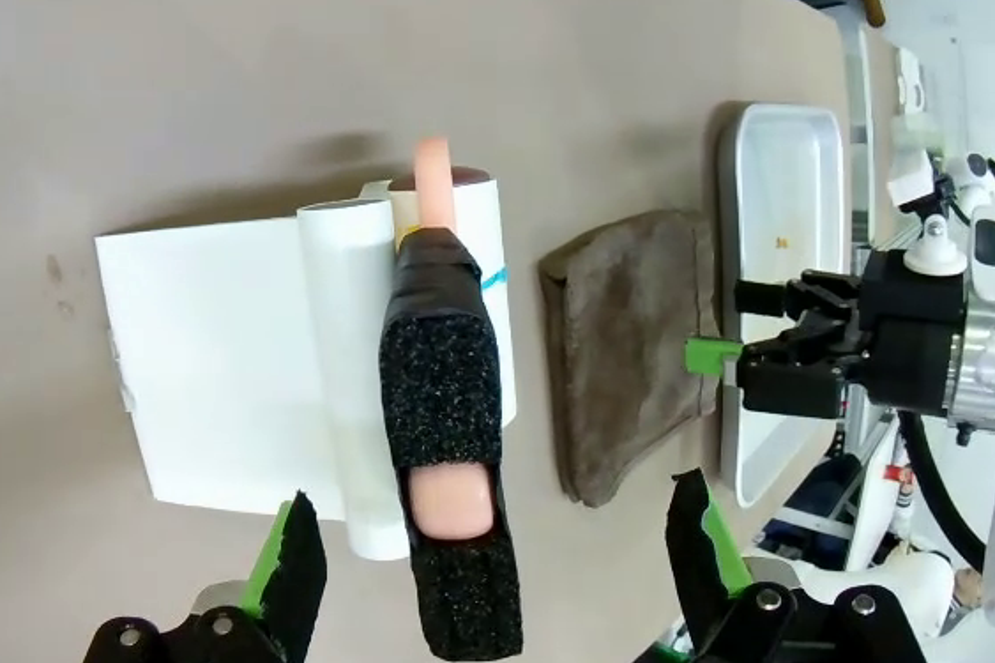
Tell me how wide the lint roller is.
Approximately 2.1 centimetres.
